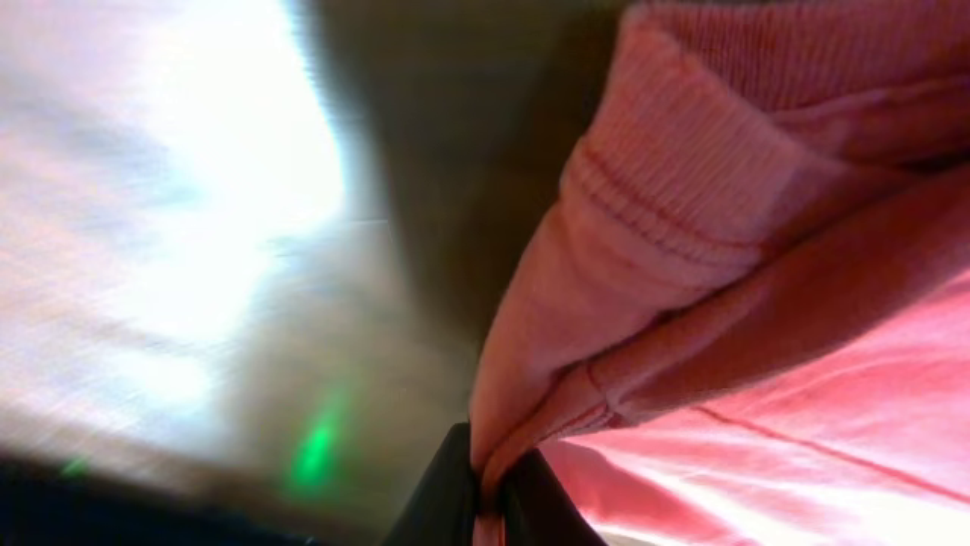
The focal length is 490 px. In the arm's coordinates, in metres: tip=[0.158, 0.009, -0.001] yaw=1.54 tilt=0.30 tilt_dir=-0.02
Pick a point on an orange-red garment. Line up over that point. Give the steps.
Orange-red garment: at (755, 225)
Going straight down, the gripper lands at: (483, 384)
Offset right in the image ≈ 0.034 m
Offset up in the image ≈ 0.051 m
Image right, in the arm's axes = (cos(yaw), sin(yaw)) = (cos(1.54), sin(1.54)) = (0.031, 1.000)
Image up, in the arm's axes = (-sin(yaw), cos(yaw)) = (-1.000, 0.031)
Move = offset right * image right + offset up * image up = 0.034 * (0.031, 1.000) + 0.051 * (-1.000, 0.031) = (-0.050, 0.036) m
Target = tip + move = (0.158, 0.009) + (-0.050, 0.036) = (0.108, 0.045) m
Length of the move = sqrt((-0.050)^2 + 0.036^2) = 0.062 m
Lined up before moving (within 0.02 m)? 0.062 >= 0.02, so no
